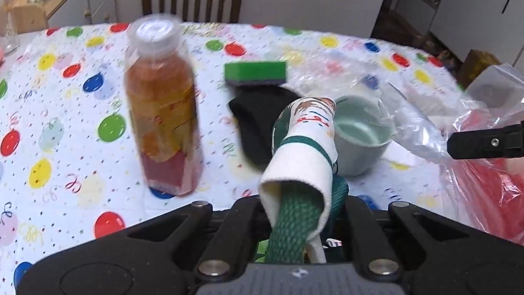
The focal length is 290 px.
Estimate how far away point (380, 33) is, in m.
2.561
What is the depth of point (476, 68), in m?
1.718
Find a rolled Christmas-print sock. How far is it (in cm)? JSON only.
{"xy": [302, 149], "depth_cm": 8.8}
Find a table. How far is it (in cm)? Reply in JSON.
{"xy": [51, 103], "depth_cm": 32.5}
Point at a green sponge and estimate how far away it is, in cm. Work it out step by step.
Pixel: (256, 74)
Opposite edges: (224, 74), (287, 72)
Size in pixels = √((287 - 224)² + (74 - 72)²) = 63 px
Physical size ≈ 8.6 cm
Depth = focal length × physical size / size in pixels = 290 × 8.6 / 63 = 39.6 cm
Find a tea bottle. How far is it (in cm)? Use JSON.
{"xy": [163, 111], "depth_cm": 21.0}
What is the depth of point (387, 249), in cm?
6.4
